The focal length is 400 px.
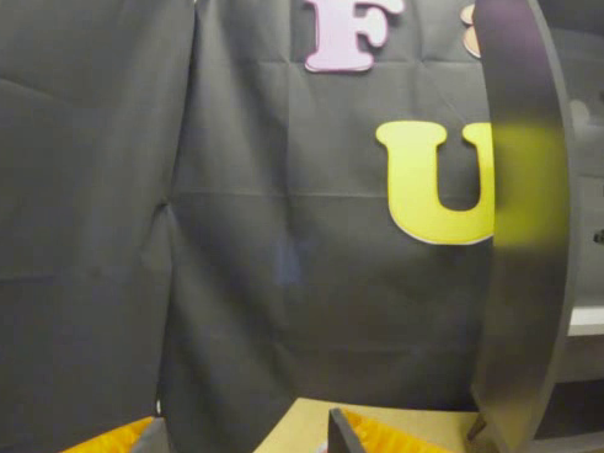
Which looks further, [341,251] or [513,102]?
[341,251]

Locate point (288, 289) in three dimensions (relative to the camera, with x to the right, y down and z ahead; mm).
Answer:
(-30, 172, 929)

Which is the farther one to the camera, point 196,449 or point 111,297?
point 196,449

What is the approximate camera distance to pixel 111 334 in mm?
755

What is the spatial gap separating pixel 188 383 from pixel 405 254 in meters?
0.686

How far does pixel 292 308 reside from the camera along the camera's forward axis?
0.924 m

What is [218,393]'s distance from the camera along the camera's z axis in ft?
3.145

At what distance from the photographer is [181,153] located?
0.996 metres

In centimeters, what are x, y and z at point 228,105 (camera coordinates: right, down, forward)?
(-19.4, -37.5, 100.8)

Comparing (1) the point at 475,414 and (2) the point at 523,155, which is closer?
(2) the point at 523,155

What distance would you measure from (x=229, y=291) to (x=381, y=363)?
42.6cm

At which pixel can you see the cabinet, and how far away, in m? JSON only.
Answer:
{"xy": [520, 267], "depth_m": 0.525}

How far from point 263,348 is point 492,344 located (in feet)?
1.810

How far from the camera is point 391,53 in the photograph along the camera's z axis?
97.0 centimetres

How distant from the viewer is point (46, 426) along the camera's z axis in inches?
21.82

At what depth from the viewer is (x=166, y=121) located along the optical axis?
0.973 meters

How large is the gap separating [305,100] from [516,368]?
0.842 meters

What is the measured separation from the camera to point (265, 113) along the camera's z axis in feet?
3.260
